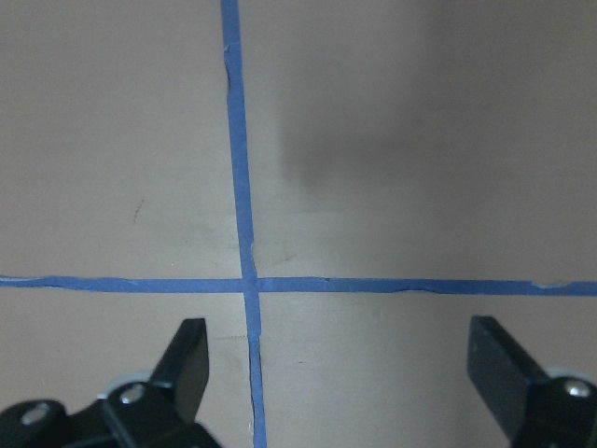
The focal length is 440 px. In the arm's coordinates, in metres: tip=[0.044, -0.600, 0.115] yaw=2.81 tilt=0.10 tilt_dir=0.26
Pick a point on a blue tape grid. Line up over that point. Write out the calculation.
Blue tape grid: at (249, 285)
Spot straight below the gripper: (344, 235)
Error right in the picture ≈ -0.062 m
Error up in the picture ≈ -0.035 m
Picture right, in the arm's axes = (cos(yaw), sin(yaw)) = (cos(2.81), sin(2.81)) = (-0.946, 0.326)
Picture up, in the arm's axes = (-sin(yaw), cos(yaw)) = (-0.326, -0.946)
Move = error right · picture right + error up · picture up = -0.062 · (-0.946, 0.326) + (-0.035) · (-0.326, -0.946) = (0.070, 0.013) m
Goal = tip + move = (0.044, -0.600) + (0.070, 0.013) = (0.114, -0.587) m
Length of the move = √(0.070² + 0.013²) = 0.071 m
Lined up before the move (within 0.02 m)? 0.071 ≥ 0.02, so no
